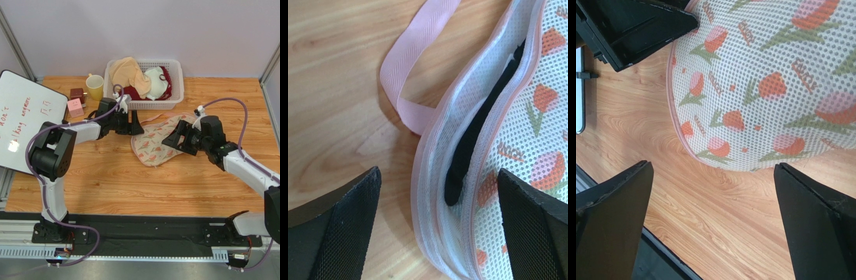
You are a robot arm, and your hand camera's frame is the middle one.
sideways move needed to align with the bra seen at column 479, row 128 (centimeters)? 2.7 centimeters to the right, roughly.
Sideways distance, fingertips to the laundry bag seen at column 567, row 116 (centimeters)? Approximately 9.0 centimeters to the right.
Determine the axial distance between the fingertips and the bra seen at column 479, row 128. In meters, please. 0.033 meters from the fingertips.
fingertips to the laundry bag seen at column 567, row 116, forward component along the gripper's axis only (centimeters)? The laundry bag seen at column 567, row 116 is 4.6 centimeters ahead.
